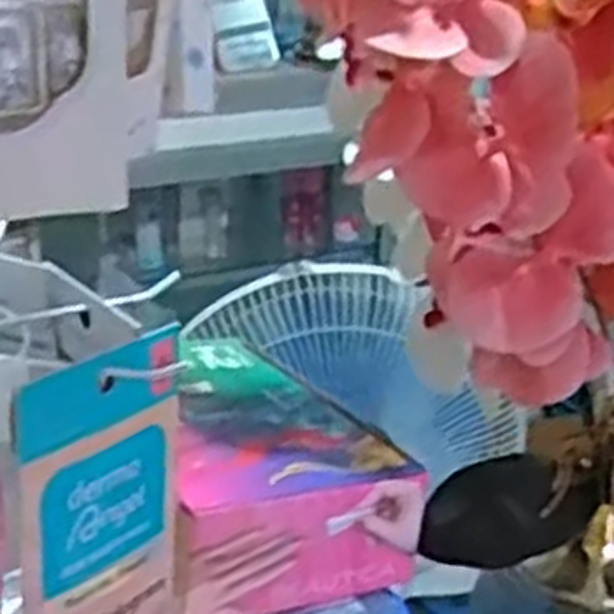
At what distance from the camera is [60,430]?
15.46 inches

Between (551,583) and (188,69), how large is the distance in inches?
18.44

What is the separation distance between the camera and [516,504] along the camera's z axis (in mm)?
693

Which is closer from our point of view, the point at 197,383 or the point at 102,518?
the point at 102,518

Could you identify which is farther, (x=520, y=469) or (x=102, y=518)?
(x=520, y=469)

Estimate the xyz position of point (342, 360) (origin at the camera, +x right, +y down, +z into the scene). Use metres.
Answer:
(0.036, 0.055, 1.263)

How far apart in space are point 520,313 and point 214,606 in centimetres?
20.8

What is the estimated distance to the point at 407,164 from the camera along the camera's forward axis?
633mm

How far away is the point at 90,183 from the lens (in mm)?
308

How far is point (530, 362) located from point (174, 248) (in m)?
1.506

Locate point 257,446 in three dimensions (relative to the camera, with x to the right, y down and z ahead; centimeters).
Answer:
(-2.6, 7.3, 64.3)

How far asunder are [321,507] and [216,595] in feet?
0.219

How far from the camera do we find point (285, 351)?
1288 mm

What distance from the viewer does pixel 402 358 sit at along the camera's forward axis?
4.015 ft

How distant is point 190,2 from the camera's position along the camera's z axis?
1.275ft

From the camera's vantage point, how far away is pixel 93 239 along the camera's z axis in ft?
6.737

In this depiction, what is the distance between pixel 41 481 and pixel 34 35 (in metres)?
0.157

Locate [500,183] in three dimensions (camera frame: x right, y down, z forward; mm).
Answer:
(93, -59, 611)

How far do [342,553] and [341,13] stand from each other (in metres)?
0.267

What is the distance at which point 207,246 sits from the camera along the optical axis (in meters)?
2.132
